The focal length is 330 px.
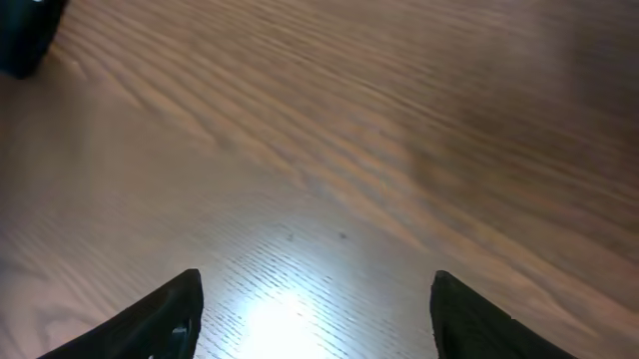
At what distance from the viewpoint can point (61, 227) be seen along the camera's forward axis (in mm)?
301

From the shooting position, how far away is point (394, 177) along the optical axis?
0.749ft

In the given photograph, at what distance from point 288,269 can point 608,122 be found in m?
0.231

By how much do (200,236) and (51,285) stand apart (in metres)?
0.163

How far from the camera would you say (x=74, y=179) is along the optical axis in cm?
30.3

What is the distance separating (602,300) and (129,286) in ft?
1.117

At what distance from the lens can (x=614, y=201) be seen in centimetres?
19.4

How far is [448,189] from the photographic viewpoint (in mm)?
218

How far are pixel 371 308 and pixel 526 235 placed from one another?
111 mm

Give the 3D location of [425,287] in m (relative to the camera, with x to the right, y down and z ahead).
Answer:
(0.073, 0.073, 0.215)

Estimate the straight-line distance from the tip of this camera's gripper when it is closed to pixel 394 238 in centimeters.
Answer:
14.0

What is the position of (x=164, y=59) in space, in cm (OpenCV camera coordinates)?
(-13.8, -10.8, 29.2)

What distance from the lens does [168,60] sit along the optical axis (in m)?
0.290

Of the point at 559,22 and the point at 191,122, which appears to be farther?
the point at 191,122

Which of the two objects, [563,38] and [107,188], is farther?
[107,188]

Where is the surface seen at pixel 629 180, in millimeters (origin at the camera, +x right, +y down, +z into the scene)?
(188, 2, 193)

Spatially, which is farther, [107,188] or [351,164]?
[107,188]

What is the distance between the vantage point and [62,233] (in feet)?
0.983

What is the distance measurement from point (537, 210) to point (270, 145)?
190 mm

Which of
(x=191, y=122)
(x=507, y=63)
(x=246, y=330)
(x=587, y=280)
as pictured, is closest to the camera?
(x=587, y=280)

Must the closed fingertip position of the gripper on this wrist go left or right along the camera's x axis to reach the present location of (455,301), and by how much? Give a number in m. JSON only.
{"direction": "right", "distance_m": 0.034}

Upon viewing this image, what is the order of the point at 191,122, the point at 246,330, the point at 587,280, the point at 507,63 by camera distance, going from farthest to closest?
the point at 191,122 > the point at 246,330 > the point at 507,63 > the point at 587,280

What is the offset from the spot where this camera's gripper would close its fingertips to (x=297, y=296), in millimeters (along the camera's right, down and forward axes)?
(-14, 52, 142)

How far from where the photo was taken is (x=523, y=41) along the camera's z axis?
0.216 metres

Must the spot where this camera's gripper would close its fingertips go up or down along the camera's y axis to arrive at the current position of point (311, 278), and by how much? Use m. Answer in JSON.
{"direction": "down", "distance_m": 0.039}

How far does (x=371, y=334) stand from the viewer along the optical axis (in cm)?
22.1

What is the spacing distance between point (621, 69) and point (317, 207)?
214 mm
